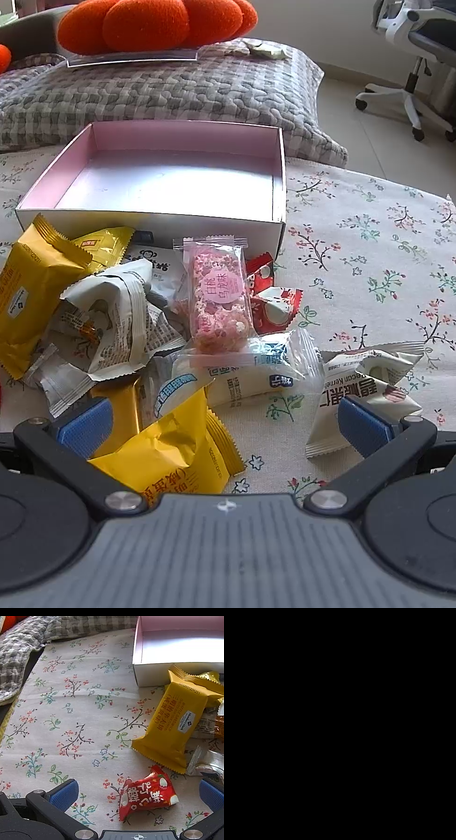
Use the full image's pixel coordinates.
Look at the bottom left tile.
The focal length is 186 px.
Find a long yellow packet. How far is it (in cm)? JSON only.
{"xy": [169, 723], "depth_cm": 19.8}
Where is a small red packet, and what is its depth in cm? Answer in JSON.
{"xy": [146, 795], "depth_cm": 17.3}
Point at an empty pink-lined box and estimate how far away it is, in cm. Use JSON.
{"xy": [198, 645], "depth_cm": 33.4}
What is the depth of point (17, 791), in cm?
21.7
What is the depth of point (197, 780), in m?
0.206
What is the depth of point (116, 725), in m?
0.260
